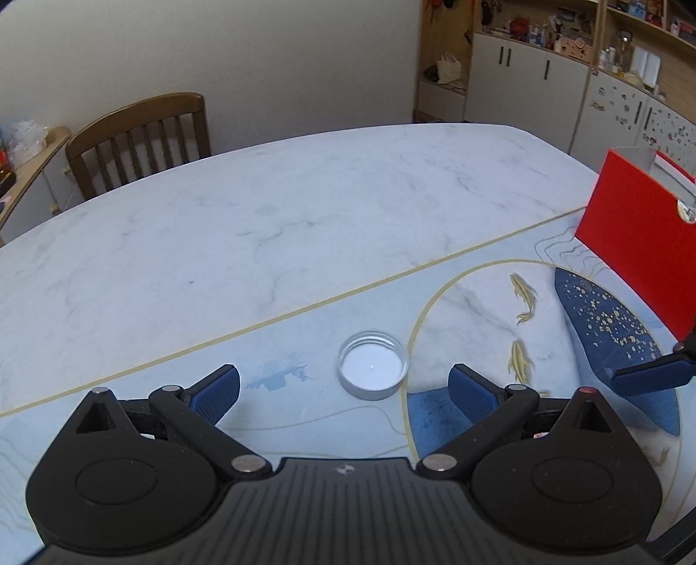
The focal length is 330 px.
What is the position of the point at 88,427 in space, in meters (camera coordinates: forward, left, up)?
(0.065, 0.073, -0.039)

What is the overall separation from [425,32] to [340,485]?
3.34 m

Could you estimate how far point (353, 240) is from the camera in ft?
0.90

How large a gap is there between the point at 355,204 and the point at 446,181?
12.4 centimetres

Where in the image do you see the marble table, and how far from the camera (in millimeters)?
[261,217], 296 millimeters

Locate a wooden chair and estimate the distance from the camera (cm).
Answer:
(144, 139), 78.7 cm

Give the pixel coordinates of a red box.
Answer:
[644, 244]

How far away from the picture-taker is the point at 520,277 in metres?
0.24

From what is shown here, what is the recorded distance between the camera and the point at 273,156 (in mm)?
392

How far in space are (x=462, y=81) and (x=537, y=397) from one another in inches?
118.20

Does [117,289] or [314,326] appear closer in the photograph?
[314,326]

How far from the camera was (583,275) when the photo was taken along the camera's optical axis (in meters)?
0.25

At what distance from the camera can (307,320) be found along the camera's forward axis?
0.21m

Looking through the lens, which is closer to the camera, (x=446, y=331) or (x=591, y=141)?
(x=446, y=331)

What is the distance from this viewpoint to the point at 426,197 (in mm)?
325

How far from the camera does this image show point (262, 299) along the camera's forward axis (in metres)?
0.23

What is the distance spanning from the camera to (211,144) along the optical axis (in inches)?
37.67

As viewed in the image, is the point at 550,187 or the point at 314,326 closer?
the point at 314,326

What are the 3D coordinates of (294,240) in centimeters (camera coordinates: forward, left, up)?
(27.4, 4.3, 4.2)

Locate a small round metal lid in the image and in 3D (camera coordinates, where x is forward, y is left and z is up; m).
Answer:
[373, 364], at (0.184, -0.017, -0.043)

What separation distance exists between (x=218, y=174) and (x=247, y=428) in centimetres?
31.5
